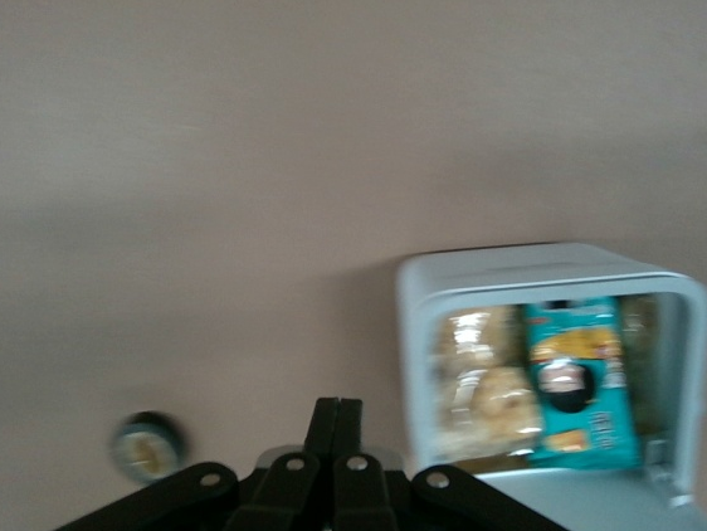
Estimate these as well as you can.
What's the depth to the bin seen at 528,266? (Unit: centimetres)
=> around 28 cm
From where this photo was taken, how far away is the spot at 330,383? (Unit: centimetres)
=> around 37 cm
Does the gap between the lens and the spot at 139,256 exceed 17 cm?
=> yes
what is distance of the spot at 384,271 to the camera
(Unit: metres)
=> around 0.35 m
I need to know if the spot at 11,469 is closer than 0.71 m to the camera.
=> yes
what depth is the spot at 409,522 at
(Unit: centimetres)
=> around 11 cm
